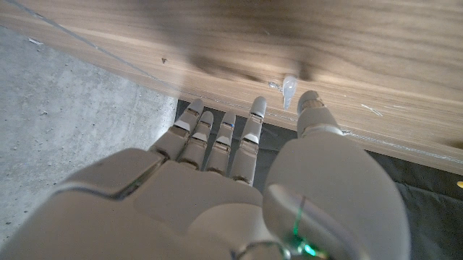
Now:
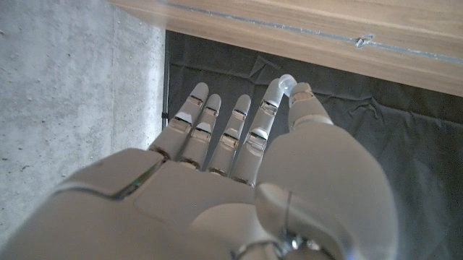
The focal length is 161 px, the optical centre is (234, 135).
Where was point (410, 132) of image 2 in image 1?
[409, 204]
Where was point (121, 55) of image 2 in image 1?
[137, 120]
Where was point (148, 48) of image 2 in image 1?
[161, 113]
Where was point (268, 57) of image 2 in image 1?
[266, 125]
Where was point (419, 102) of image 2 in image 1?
[411, 174]
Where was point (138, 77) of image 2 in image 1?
[148, 137]
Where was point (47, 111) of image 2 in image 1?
[61, 174]
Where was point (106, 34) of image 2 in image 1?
[128, 105]
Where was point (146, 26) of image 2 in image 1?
[162, 96]
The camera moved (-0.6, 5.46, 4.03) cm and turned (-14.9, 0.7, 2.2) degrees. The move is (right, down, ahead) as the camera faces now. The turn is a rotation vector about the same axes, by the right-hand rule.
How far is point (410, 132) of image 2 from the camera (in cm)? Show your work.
In image 1: (409, 204)
Lens distortion: small, but non-square pixels can throw off triangulation
Estimated depth: about 53.4 cm
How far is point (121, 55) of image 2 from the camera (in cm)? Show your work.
In image 1: (137, 120)
Lens distortion: small, but non-square pixels can throw off triangulation
Estimated depth: about 53.7 cm
